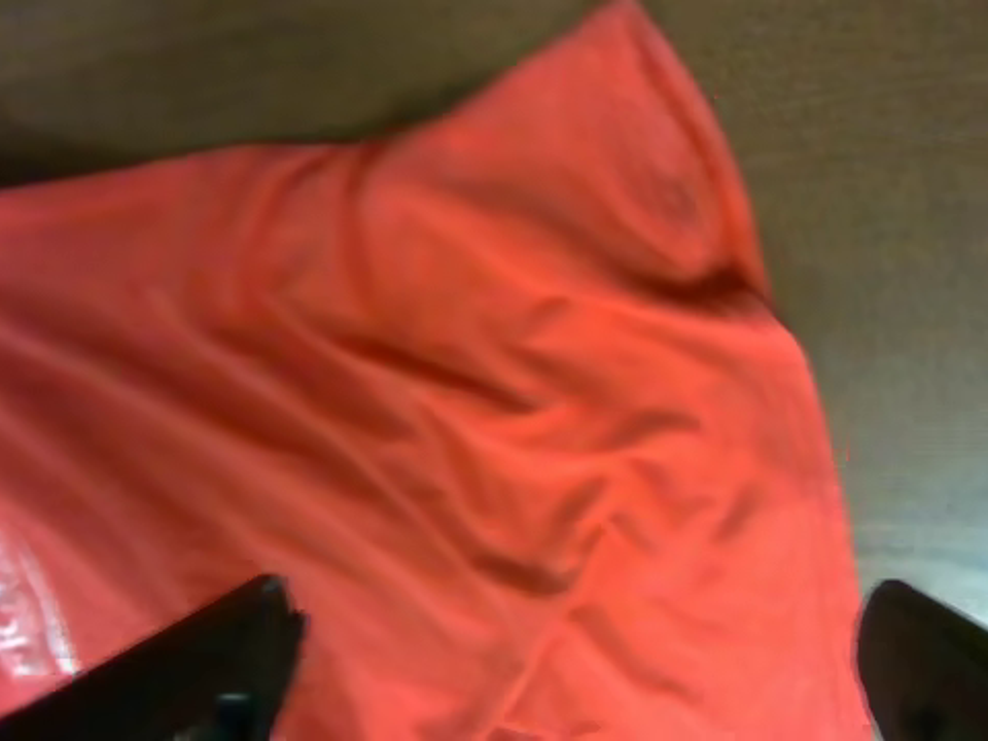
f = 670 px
Where does the orange cloth seen at column 439, row 371 sit laterally compared with the fingertips? Round it. Answer: Left 6 centimetres.
how far in front of the tool tip is the orange cloth seen at column 439, row 371, along the approach
Round it. Answer: 21 centimetres.
